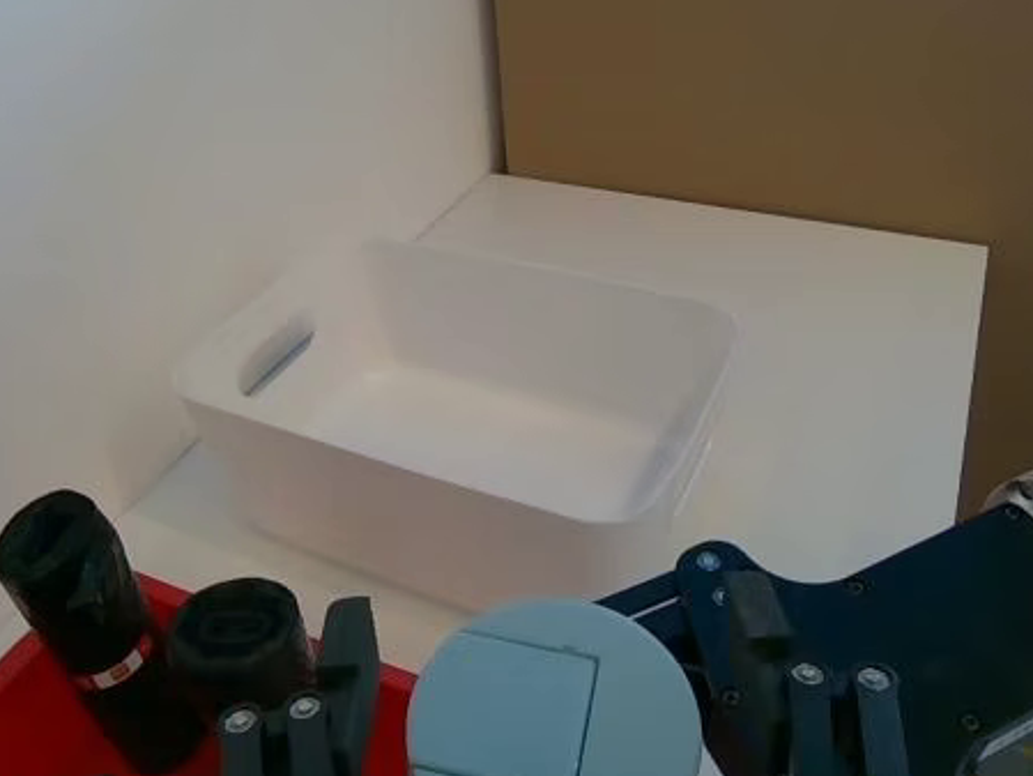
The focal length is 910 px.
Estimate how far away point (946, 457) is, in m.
0.590
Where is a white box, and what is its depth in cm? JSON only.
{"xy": [475, 429], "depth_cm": 64.3}
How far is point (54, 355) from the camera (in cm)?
53.0
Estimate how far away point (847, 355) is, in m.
0.688
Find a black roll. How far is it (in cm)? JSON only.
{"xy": [60, 563], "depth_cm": 35.4}
